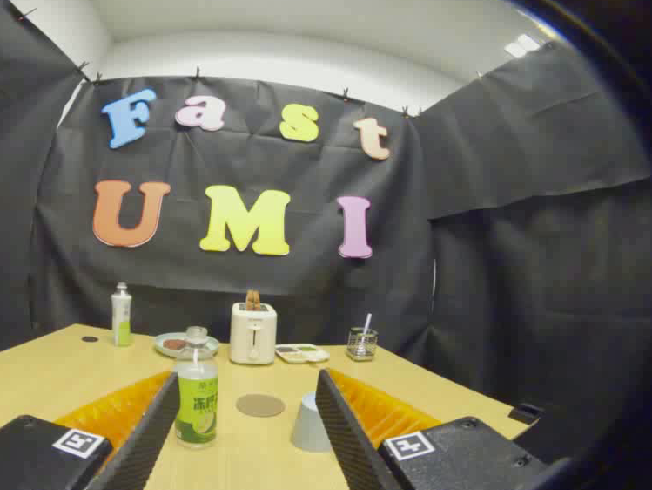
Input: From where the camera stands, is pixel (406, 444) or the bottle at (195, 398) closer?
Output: Pixel (406, 444)
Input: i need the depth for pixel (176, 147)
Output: 980 mm
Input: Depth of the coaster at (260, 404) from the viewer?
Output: 448 mm
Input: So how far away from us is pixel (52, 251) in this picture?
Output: 694 mm
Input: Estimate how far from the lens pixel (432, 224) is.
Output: 1330 mm
